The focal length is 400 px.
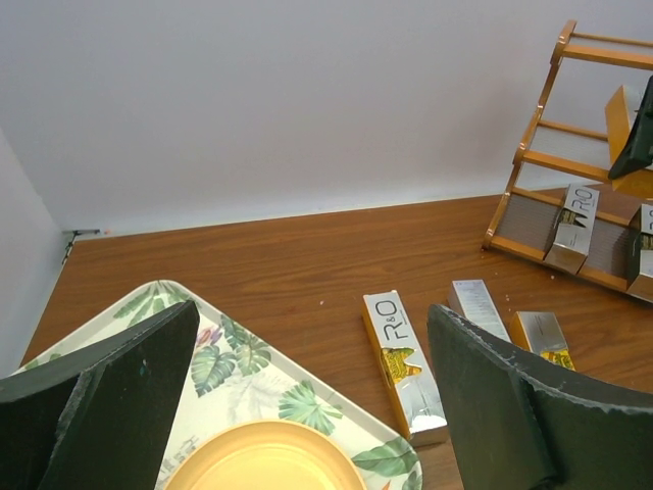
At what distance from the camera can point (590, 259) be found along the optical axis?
0.622 m

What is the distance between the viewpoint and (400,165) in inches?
29.05

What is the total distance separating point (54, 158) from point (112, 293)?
0.766 feet

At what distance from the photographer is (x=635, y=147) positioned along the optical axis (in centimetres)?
42.1

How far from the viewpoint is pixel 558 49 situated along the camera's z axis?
1.661ft

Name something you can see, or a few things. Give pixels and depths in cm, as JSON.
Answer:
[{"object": "shelf", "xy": [539, 161], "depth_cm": 56.3}]

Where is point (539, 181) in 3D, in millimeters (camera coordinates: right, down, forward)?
(420, -137, 805)

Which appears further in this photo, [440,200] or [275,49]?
[440,200]

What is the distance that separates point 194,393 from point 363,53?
522 millimetres

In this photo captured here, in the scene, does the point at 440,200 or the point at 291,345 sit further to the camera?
the point at 440,200

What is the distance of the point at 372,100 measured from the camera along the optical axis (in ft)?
2.114

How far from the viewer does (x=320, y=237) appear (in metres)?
0.677

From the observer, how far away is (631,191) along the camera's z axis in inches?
18.49

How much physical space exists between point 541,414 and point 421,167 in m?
0.715

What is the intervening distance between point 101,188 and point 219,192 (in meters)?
0.191

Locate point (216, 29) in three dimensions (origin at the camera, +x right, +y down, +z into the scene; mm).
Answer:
(-159, -299, 537)

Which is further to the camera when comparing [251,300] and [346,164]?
[346,164]

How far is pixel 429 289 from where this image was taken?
0.589 metres
